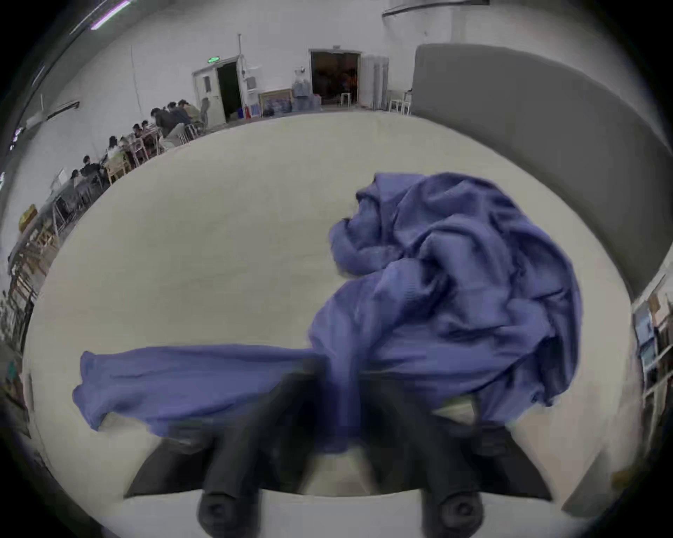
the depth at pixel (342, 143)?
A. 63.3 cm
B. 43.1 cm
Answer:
B
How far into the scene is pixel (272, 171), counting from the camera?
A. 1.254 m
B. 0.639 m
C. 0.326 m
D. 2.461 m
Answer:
C
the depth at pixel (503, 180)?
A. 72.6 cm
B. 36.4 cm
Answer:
B
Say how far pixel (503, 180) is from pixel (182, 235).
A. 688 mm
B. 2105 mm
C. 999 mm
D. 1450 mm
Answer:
A
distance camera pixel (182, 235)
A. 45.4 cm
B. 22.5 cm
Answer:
B
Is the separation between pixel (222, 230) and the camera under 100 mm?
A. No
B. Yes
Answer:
A
